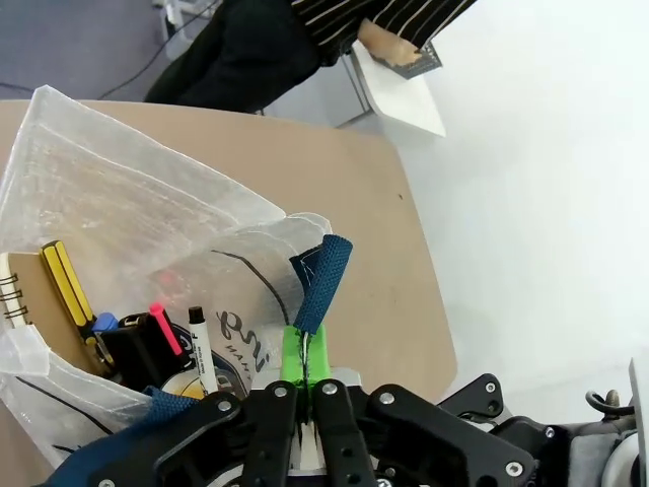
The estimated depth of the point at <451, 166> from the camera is 137.3 centimeters.
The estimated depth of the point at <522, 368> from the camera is 125.7 centimeters.
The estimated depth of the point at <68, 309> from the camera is 22.0 centimeters.
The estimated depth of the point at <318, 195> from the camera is 56.8 centimeters.
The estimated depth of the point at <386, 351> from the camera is 60.6 centimeters.
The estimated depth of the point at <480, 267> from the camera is 134.9 centimeters.
